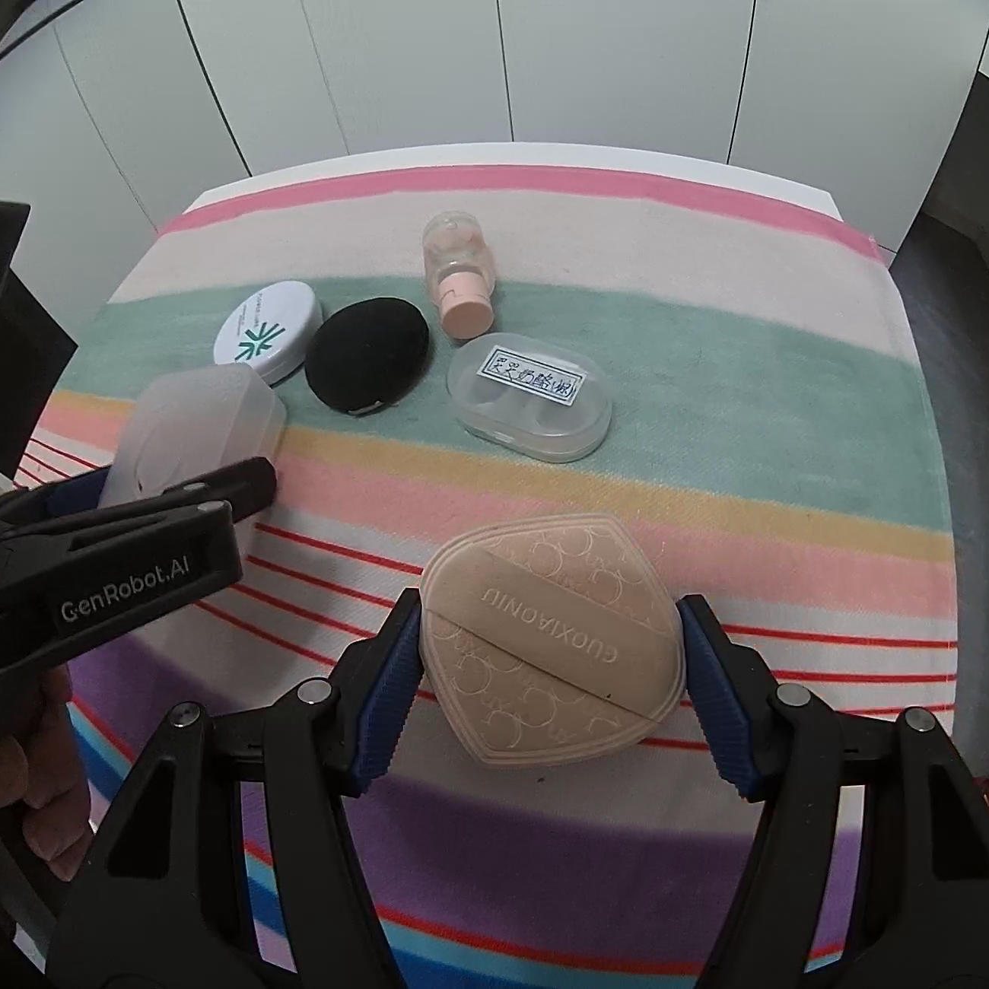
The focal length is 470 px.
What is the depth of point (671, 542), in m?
0.14
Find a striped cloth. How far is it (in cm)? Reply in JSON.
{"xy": [775, 457], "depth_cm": 15.2}
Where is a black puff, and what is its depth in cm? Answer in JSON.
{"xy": [368, 354], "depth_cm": 16.9}
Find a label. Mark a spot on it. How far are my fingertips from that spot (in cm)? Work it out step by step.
Where the fingertips would meet: pixel (552, 608), depth ~ 12.9 cm
Label: pixel (531, 376), depth ~ 15.4 cm
Forward = object depth - fingertip depth = 15.4 - 12.9 = 2.5 cm
Right of the fingertips ~ -0.7 cm
Down from the fingertips ~ -7.1 cm
Straight-line distance = sqrt(forward**2 + right**2 + down**2) = sqrt(2.5**2 + (-0.7)**2 + (-7.1)**2) = 7.6 cm
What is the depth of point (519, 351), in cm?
16.1
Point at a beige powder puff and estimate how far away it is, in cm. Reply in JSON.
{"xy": [551, 636], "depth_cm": 10.5}
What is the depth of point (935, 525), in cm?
13.6
